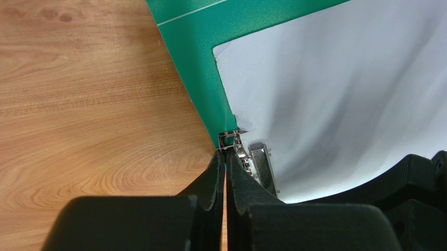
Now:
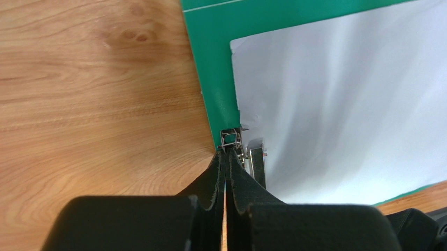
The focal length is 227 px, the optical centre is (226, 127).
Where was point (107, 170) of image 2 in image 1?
[61, 162]
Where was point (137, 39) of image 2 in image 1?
[61, 19]
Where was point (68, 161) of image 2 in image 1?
[15, 152]
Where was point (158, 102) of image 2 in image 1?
[101, 91]
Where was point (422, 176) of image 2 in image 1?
hidden
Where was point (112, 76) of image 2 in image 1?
[41, 62]
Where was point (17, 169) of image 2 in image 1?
out of view
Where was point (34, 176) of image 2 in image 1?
out of view
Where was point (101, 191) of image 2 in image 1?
[59, 183]
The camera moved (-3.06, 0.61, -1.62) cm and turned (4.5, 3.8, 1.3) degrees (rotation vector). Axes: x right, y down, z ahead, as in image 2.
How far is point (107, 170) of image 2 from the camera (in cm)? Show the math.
In image 1: (61, 162)
Lens distortion: small
Corrected for the turn = (61, 162) rotated by (-4.5, -3.8, -1.3) degrees = (35, 187)
Disparity in x = 35 − 107 = -72 px
Pixels from centre = 35 − 226 = -191 px
Depth = (focal length × move right − pixels from centre × move ahead) / disparity = (227 × (-3.06) − (-191) × (-1.62)) / (-72) = (-694.62 − 309.42) / (-72) = -1004.04 / (-72) = 13.9 cm
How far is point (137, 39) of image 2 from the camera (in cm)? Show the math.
In image 1: (61, 19)
Lens distortion: small
Corrected for the turn = (61, 19) rotated by (-4.5, -3.8, -1.3) degrees = (41, 39)
Disparity in x = 41 − 137 = -96 px
Pixels from centre = 41 − 226 = -185 px
Depth = (focal length × move right − pixels from centre × move ahead) / disparity = (227 × (-3.06) − (-185) × (-1.62)) / (-96) = (-694.62 − 299.7) / (-96) = -994.32 / (-96) = 10.4 cm
